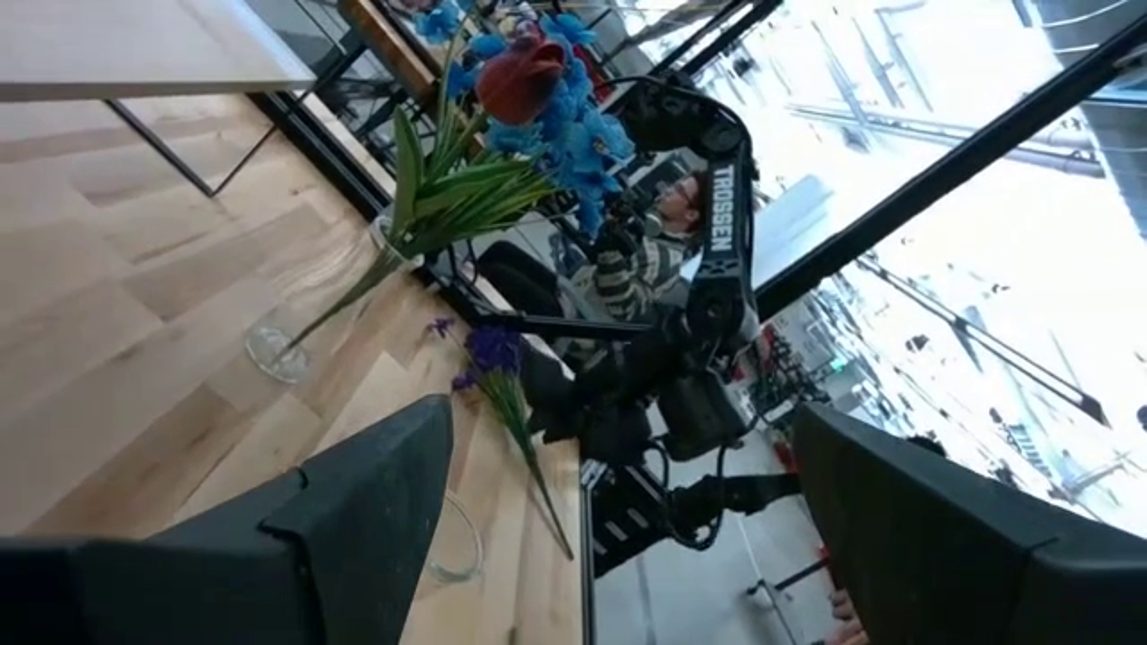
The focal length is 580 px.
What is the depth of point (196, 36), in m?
0.37
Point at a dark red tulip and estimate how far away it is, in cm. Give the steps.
Location: (520, 77)
Edge pixels: (496, 119), (538, 40)
Apparent span = √((538 − 496)² + (119 − 40)²) = 89 px
Real span ≈ 4.4 cm
Distance = focal length × real span ÷ apparent span = 580 × 4.4 ÷ 89 = 28.7 cm
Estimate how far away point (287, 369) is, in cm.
47.3
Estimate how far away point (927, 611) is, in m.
0.07
